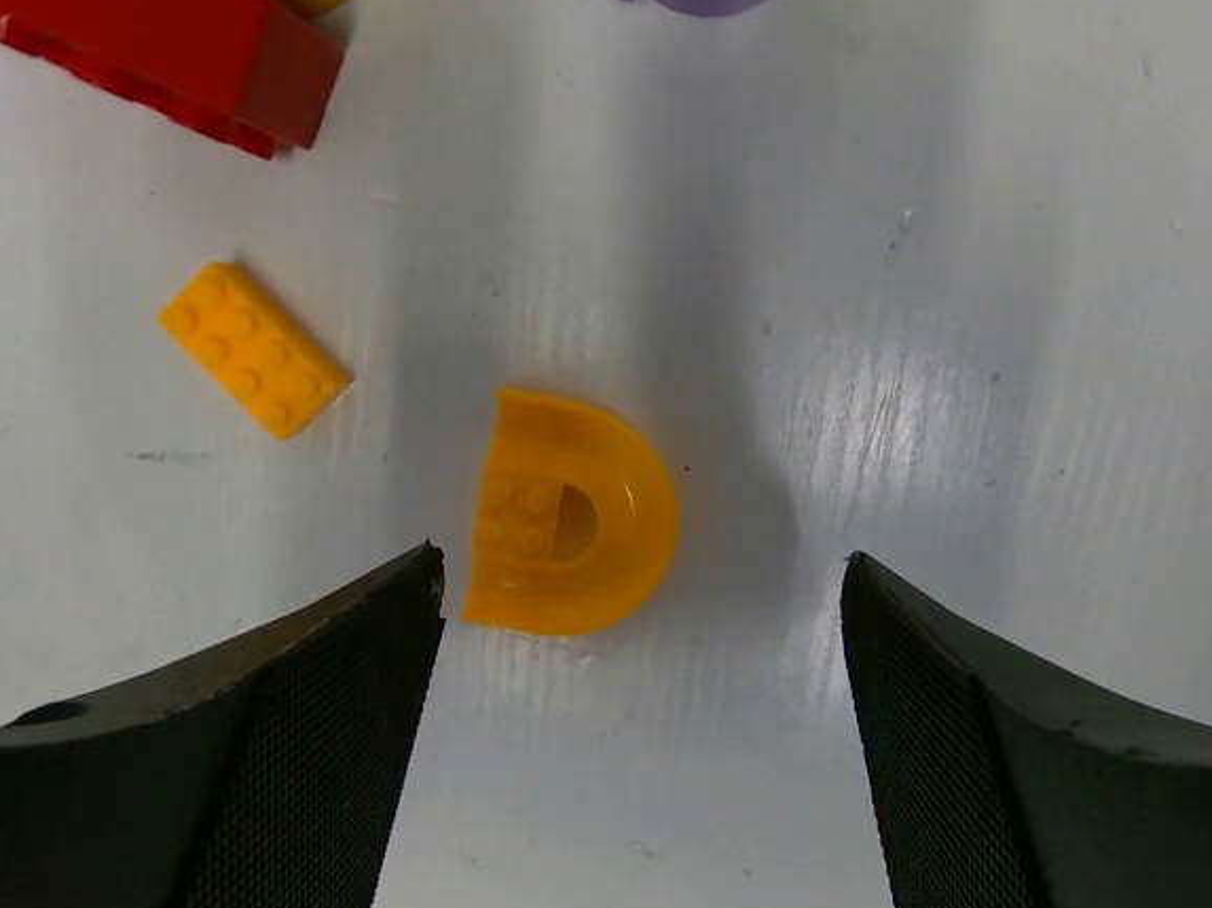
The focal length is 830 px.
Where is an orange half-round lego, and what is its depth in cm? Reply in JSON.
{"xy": [570, 513], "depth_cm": 16.9}
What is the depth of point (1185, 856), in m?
0.052
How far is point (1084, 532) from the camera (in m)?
0.177
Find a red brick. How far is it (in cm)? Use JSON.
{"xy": [178, 43], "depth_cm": 12.4}
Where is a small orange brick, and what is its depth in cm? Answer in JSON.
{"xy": [254, 350], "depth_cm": 15.6}
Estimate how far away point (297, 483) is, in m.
0.169
